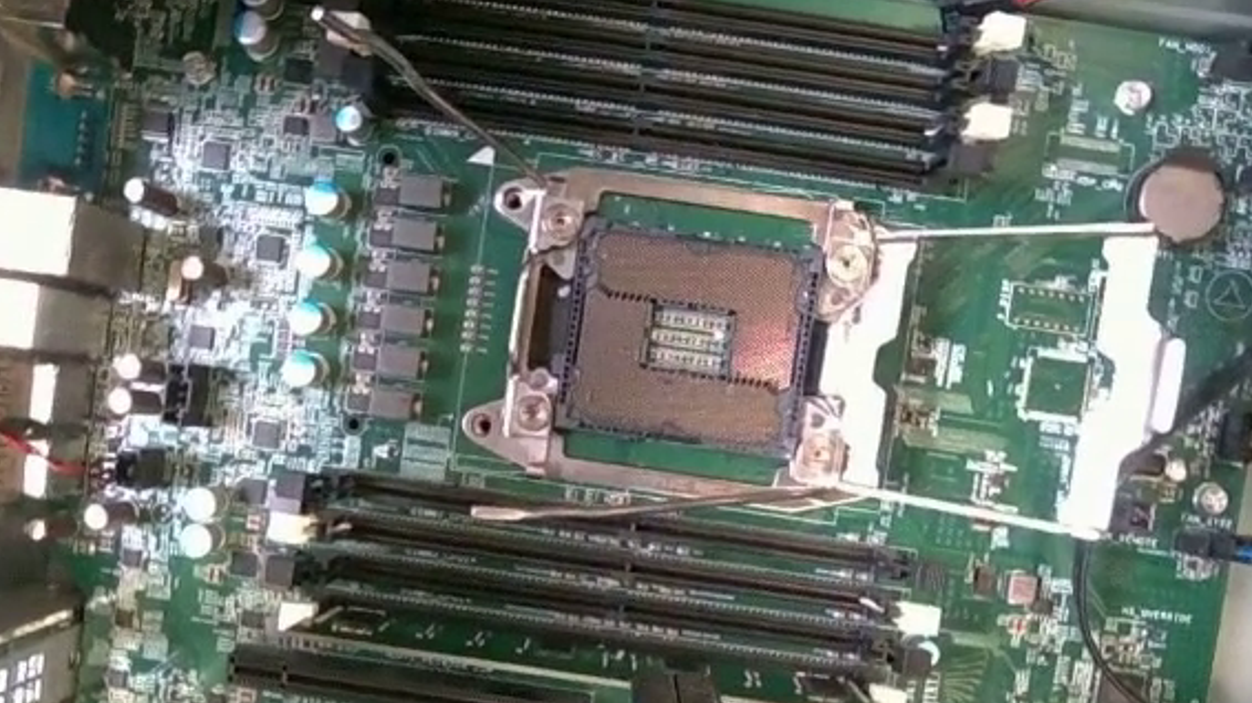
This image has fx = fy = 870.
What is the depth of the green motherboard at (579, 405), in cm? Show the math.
True size ≈ 23.7 cm
Opposite edges: (107, 424), (1182, 383)
Size in pixels = √((1182 − 107)² + (424 − 383)²) = 1076 px
Depth = focal length × true size ÷ size in pixels = 870 × 23.7 ÷ 1076 = 19.2 cm
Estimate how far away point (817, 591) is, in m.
0.211
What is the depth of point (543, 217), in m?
0.208
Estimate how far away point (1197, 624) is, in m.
0.215
